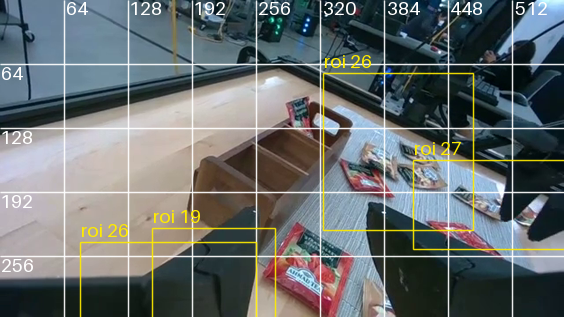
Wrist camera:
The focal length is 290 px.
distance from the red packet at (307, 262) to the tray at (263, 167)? They're about 0.106m apart.
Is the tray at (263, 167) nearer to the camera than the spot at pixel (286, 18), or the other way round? The tray at (263, 167) is nearer the lens.
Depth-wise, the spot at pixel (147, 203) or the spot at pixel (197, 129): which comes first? The spot at pixel (147, 203) is closer.
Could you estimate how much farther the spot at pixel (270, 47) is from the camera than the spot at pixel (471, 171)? Roughly 3.408m.
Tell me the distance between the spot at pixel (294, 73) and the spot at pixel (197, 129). That's roughly 0.444m.
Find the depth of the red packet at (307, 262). It's 0.250m away.
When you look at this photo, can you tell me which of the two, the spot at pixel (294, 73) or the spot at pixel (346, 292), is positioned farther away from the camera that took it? The spot at pixel (294, 73) sits farther back.
